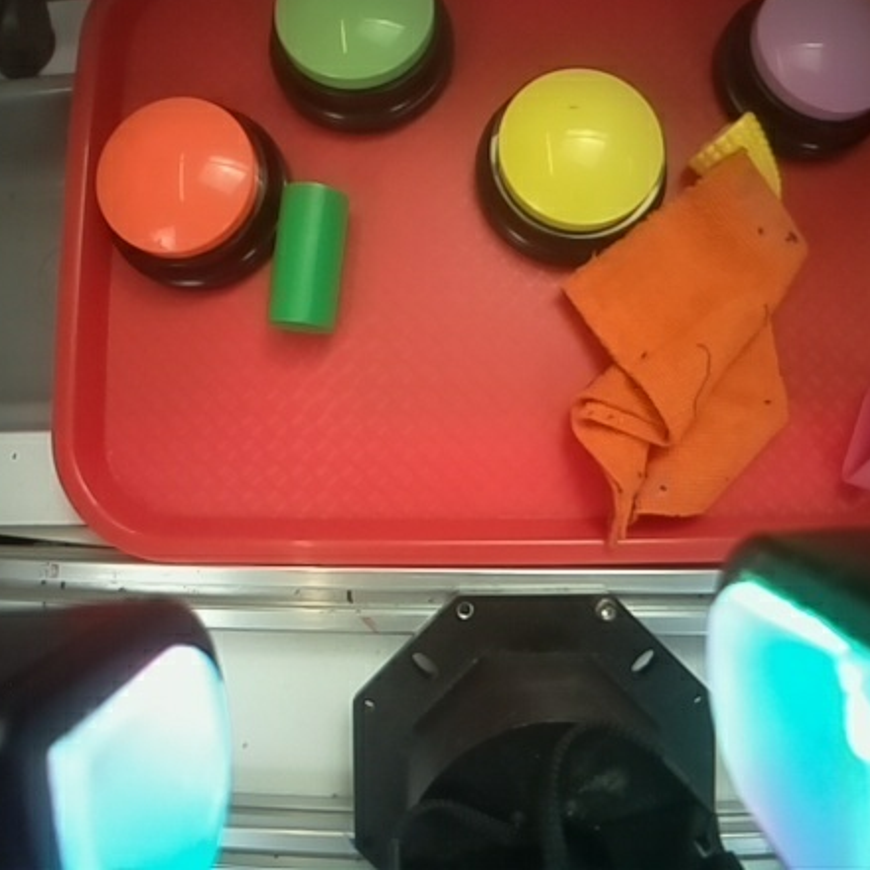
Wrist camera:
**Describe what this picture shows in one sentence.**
A gripper's view looks down on a red tray holding several colored dome buttons, a green cylinder and a crumpled orange cloth.

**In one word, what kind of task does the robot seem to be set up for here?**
Manipulation

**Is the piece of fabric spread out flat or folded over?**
The fabric is folded over on itself.

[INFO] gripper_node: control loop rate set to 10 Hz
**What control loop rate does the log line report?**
The log line reports a control loop rate of 10 Hz.

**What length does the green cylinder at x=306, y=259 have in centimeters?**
roughly 6.3 cm

